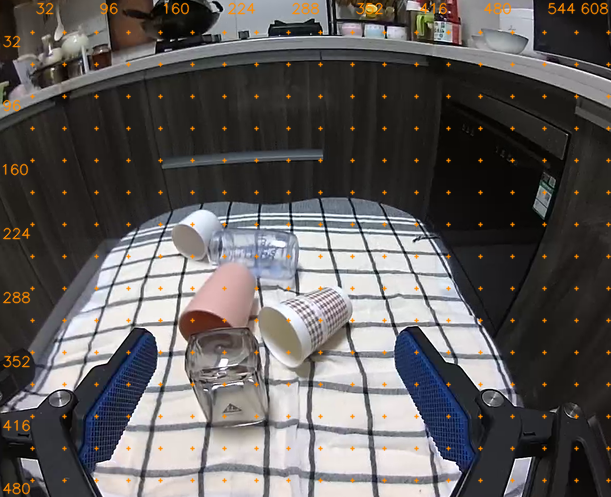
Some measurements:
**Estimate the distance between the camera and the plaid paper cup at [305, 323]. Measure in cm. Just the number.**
32.3

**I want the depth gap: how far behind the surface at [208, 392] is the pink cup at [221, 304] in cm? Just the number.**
9.3

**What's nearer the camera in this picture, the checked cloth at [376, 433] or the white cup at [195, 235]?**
checked cloth

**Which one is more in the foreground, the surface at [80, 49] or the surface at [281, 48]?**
surface at [281, 48]

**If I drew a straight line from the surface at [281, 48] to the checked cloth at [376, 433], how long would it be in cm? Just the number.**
98.8

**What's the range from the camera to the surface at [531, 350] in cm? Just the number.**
54.8

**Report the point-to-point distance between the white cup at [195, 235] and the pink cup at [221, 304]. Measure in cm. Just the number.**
18.2

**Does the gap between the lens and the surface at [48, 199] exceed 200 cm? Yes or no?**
No.

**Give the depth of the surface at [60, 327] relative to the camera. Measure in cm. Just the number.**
95.2

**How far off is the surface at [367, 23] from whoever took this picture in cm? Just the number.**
105.6

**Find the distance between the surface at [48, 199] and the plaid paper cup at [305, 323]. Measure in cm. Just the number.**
110.7

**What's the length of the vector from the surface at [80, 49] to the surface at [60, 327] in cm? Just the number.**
131.1

